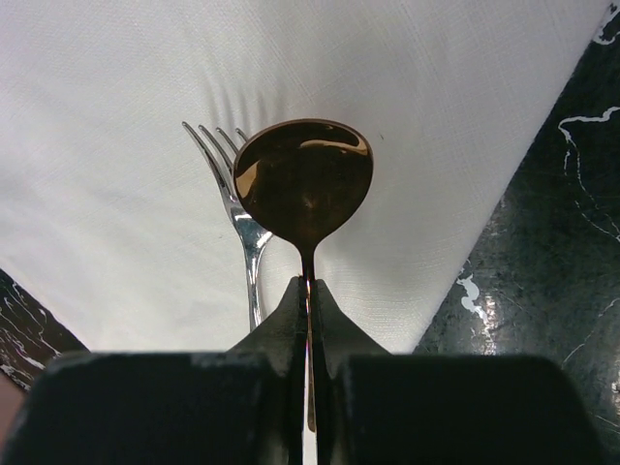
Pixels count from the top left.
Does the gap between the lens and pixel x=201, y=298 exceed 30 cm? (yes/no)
No
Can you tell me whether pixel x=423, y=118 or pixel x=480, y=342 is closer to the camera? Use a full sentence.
Of pixel x=480, y=342 and pixel x=423, y=118, the one nearer the lens is pixel x=423, y=118.
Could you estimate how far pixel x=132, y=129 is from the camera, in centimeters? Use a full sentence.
From the viewpoint of this photo, pixel x=132, y=129 is 15.3 cm away.
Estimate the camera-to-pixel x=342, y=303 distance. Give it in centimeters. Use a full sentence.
Along the camera's viewing axis, pixel x=342, y=303 is 17.4 cm out.
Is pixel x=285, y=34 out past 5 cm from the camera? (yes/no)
Yes
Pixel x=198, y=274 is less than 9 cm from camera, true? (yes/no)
No
